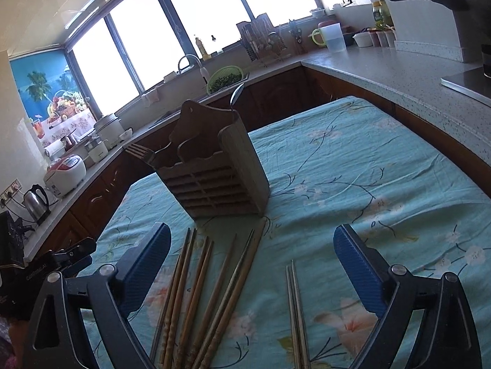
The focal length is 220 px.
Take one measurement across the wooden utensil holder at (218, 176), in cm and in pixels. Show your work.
Real span ≈ 17.6 cm
Edge pixels: (176, 123), (249, 215)
Apparent span = √((249 − 176)² + (215 − 123)²) = 117 px
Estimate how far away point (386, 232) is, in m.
0.179
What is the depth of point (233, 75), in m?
1.601
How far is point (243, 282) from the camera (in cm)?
21.0
